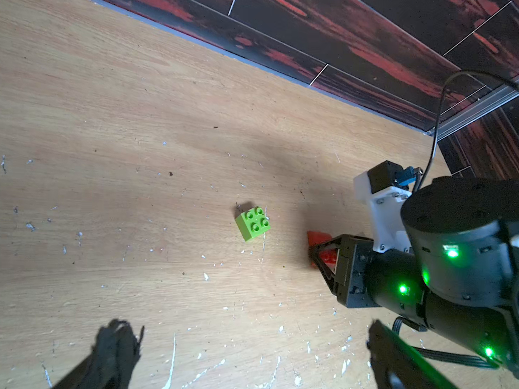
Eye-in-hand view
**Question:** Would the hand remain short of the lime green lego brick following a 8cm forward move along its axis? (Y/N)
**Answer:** Y.

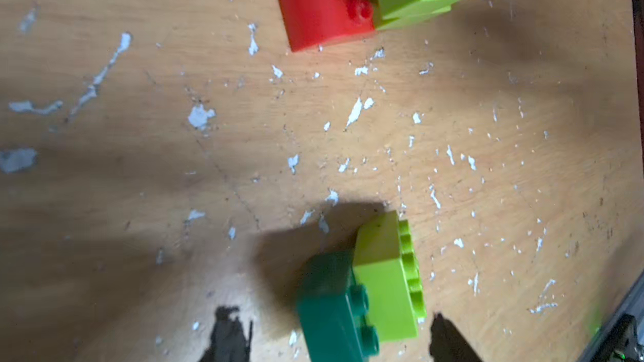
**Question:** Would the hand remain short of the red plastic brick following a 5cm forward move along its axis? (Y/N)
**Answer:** Y.

